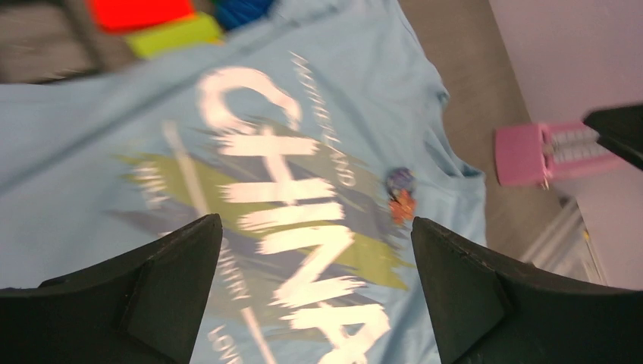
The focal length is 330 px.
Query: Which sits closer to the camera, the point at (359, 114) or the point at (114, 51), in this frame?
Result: point at (114, 51)
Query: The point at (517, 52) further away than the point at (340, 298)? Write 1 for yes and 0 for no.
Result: 1
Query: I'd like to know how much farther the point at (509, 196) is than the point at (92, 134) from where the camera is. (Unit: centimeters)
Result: 27.4
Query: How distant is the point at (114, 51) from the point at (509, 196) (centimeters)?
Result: 55.8
